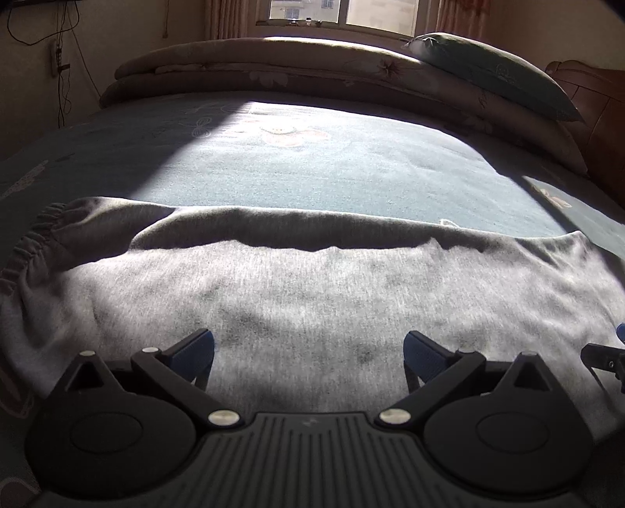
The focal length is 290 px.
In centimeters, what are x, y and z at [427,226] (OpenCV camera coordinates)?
(9.9, -3.2, 22.9)

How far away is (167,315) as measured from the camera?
0.15 meters

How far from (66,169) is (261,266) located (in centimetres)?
39.3

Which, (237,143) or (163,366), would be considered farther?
(237,143)

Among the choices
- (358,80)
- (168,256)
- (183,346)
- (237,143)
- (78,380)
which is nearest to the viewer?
(78,380)

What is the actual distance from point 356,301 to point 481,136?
33.80 inches

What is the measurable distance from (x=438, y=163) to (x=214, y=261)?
15.23 inches

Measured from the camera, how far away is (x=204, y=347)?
4.77 inches

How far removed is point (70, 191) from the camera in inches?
10.41

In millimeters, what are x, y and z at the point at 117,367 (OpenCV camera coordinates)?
(-65, 35, 79)

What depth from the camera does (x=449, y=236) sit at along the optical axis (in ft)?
0.75

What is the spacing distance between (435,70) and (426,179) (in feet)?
2.25

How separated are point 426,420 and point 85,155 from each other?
0.55m

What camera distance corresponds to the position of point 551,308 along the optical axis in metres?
0.18

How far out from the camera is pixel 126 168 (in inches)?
12.20

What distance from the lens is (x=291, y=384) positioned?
0.440 ft

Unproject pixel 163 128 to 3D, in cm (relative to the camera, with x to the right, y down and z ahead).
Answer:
(-26.5, -24.7, 44.4)

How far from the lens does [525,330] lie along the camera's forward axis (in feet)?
0.53

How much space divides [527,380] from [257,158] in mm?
353

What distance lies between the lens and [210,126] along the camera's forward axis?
460 millimetres

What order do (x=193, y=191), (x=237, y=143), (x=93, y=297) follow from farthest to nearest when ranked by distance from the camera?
1. (x=237, y=143)
2. (x=193, y=191)
3. (x=93, y=297)

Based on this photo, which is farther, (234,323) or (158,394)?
(234,323)

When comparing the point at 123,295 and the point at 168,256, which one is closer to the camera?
the point at 123,295
